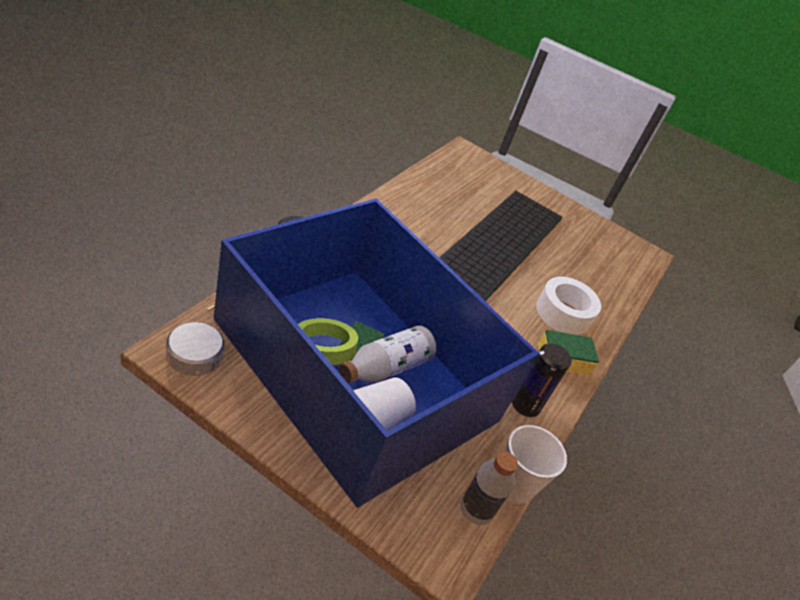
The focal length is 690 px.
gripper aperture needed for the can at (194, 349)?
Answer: 3.2 in.
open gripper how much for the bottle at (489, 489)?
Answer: 2.0 in.
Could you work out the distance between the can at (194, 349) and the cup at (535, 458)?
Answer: 21.2 in.
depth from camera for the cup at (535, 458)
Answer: 41.0 in.
